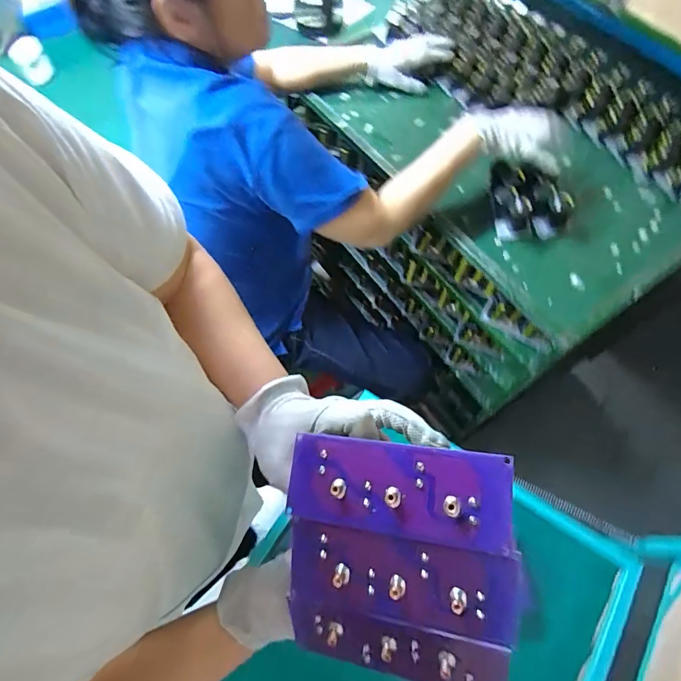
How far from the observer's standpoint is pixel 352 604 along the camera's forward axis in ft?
0.856

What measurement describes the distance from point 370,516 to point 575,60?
1006 mm

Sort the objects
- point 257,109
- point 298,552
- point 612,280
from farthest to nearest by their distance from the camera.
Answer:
point 612,280 > point 257,109 > point 298,552

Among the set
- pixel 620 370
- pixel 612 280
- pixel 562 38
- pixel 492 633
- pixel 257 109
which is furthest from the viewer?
pixel 620 370

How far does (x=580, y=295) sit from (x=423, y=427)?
52.3 centimetres

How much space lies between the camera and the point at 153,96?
0.613m

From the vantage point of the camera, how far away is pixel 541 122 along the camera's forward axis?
698mm

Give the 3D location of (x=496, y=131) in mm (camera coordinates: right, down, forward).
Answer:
(254, -339, 676)

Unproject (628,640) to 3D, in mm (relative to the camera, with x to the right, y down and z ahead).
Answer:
(456, 475, 660)

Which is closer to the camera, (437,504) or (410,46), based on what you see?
(437,504)

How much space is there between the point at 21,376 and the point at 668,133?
1.022 metres

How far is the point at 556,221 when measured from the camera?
723 mm

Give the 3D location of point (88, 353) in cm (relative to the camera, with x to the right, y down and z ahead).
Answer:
(-13.0, 0.7, 21.6)

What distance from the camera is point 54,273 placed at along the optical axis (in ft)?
0.682

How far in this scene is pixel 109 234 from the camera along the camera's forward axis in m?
0.236

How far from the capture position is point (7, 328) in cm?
18.7

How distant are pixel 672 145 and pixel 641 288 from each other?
322mm

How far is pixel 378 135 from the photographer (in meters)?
0.841

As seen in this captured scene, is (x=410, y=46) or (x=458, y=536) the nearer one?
(x=458, y=536)

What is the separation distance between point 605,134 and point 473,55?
315 mm

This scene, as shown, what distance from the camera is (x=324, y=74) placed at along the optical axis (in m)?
0.896

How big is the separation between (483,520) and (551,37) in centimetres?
106.7

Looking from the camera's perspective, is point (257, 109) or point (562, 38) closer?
point (257, 109)
